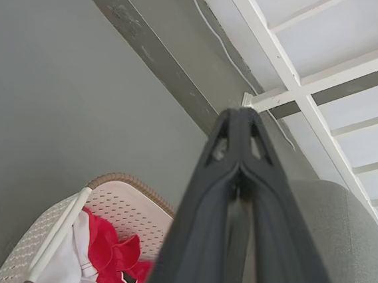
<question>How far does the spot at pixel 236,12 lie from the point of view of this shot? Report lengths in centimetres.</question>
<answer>Estimated at 96.0 centimetres.</answer>
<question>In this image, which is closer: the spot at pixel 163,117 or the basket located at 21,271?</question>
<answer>The basket located at 21,271 is closer to the camera.</answer>
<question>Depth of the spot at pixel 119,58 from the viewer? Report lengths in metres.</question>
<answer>Somewhere near 0.699 metres.</answer>
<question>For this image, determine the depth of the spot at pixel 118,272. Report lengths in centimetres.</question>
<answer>Depth: 52.9 centimetres.</answer>
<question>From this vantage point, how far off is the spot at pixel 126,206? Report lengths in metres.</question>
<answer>It's roughly 0.511 metres from the lens.</answer>
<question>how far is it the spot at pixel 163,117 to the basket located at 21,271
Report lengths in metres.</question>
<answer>Around 0.458 metres, point to point.</answer>
